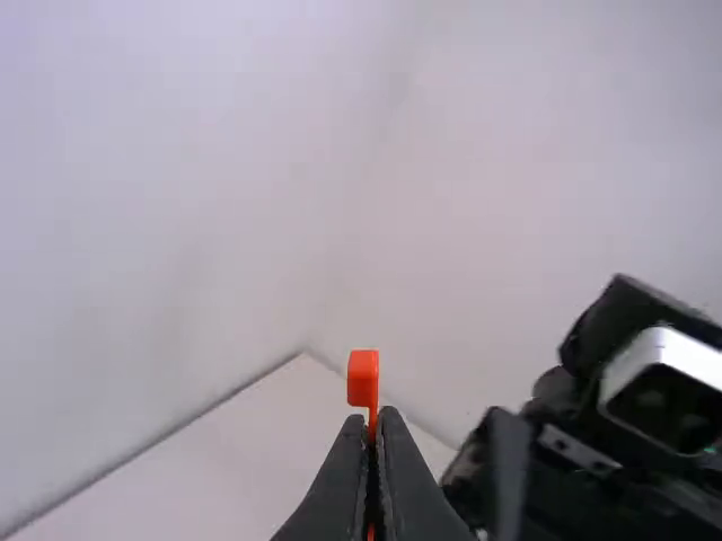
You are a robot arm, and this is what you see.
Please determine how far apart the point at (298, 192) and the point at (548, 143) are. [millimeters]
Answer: 466 millimeters
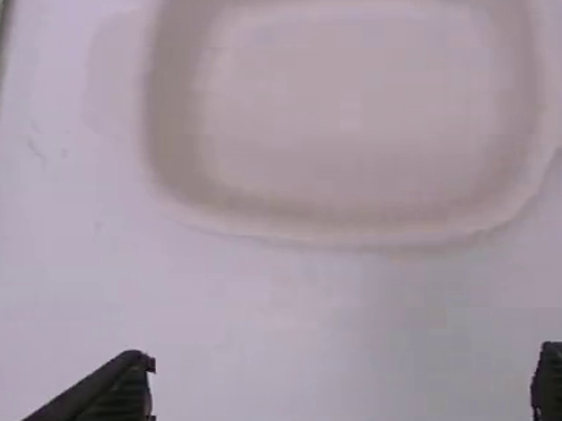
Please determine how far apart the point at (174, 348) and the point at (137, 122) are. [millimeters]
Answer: 117 millimeters
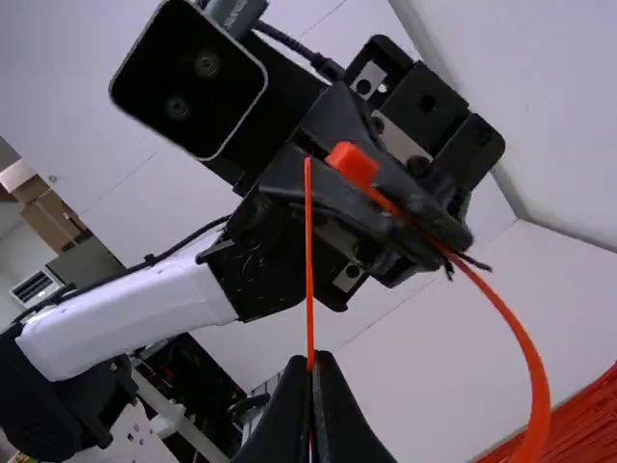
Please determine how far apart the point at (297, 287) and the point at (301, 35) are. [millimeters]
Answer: 659 millimeters
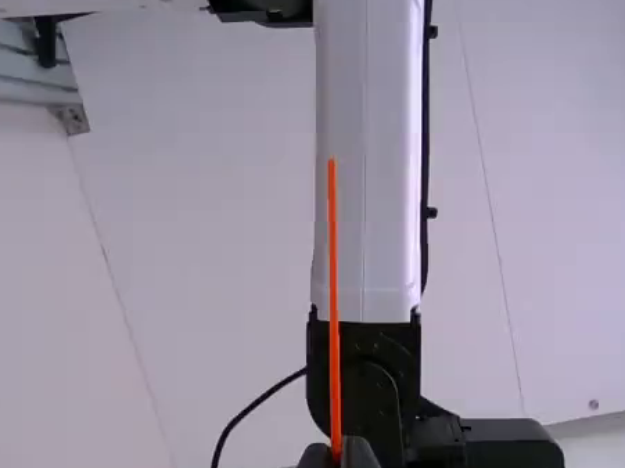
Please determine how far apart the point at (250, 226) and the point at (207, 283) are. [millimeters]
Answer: 117 millimeters
